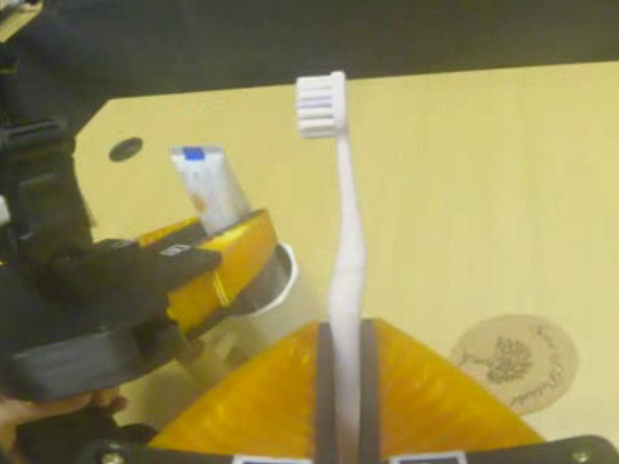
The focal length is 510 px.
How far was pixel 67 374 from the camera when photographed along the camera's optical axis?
0.163m

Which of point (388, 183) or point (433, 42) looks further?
point (433, 42)

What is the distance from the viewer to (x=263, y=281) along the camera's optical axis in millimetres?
283

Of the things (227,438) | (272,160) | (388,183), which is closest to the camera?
(227,438)

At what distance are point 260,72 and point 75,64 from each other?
42.3 cm

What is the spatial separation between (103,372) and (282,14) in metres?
0.617

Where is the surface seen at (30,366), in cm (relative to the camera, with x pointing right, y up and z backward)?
(-9.9, -6.1, -15.7)

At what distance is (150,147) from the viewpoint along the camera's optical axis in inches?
25.73

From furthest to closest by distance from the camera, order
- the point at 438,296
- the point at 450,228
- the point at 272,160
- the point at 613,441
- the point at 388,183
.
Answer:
the point at 272,160 > the point at 388,183 > the point at 450,228 > the point at 438,296 > the point at 613,441

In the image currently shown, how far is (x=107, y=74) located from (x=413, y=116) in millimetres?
622

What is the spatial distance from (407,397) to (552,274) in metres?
0.295

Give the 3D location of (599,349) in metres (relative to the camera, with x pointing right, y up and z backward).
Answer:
(0.197, -0.106, -0.304)

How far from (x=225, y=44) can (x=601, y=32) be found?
0.545 metres

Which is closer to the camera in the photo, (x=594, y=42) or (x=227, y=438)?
(x=227, y=438)

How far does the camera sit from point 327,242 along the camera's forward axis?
0.444m

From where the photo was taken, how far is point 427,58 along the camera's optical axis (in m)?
0.620

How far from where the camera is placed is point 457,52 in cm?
59.5

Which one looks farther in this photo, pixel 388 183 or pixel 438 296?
pixel 388 183

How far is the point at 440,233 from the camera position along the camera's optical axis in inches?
16.53

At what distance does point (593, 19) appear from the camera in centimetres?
48.1

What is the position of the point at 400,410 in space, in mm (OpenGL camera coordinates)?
(20, -47, -107)

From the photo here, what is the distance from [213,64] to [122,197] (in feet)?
1.062

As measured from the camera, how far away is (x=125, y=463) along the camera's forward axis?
8.1 cm
